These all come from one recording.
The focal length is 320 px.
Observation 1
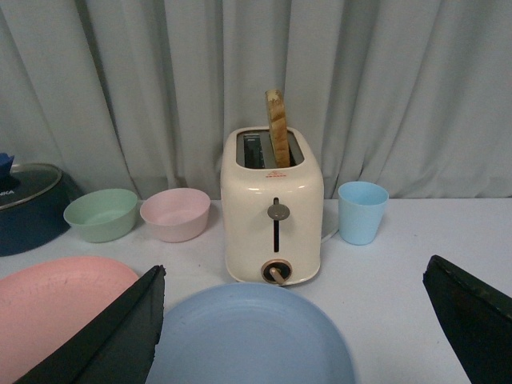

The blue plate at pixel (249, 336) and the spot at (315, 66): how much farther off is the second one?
4.3 inches.

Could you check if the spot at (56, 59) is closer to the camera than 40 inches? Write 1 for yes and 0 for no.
1

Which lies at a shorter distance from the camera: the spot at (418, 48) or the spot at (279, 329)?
The spot at (279, 329).

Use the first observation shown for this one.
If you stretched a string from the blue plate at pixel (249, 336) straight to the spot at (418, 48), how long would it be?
18.0 inches.

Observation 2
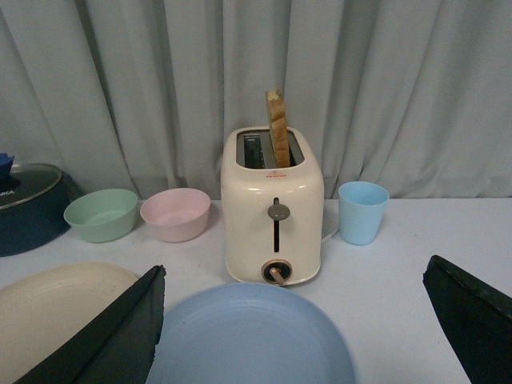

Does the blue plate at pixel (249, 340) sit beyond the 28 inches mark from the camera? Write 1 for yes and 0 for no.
0

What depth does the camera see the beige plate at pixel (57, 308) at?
15.8 inches.

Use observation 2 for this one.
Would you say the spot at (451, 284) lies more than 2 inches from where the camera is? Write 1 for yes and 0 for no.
1

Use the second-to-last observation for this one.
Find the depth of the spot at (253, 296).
15.9 inches.

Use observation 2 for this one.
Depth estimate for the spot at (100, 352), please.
2.7 inches.

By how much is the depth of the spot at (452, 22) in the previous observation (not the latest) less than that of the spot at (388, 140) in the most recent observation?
3.7 inches.

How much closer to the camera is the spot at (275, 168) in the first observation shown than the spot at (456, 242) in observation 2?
3.9 inches.

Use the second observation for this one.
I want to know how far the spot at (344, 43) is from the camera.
18.6 inches.

